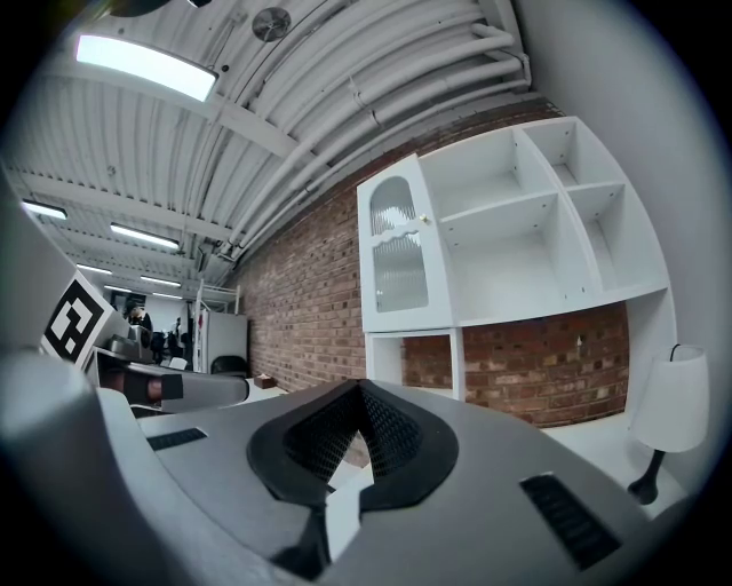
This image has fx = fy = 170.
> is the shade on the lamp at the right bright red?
no, the lampshade is white.
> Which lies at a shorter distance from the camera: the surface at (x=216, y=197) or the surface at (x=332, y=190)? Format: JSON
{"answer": "surface at (x=332, y=190)"}
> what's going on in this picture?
a gripper's wide-angle camera shows a white shelving unit against a brick wall, a small lamp on the right, and a room with pipes and lights along the ceiling.
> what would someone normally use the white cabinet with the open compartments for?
it's for storing or displaying things.
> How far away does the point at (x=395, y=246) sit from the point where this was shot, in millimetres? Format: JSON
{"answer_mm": 552}
